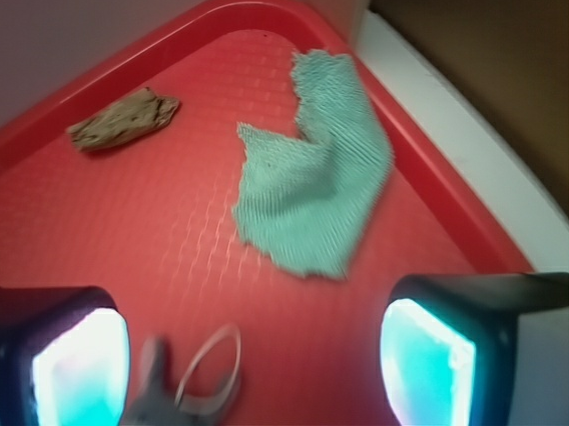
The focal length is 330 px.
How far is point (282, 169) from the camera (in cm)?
15.9
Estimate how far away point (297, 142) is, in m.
0.158
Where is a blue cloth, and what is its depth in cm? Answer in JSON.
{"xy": [321, 167], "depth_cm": 16.0}
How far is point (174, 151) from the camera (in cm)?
19.6
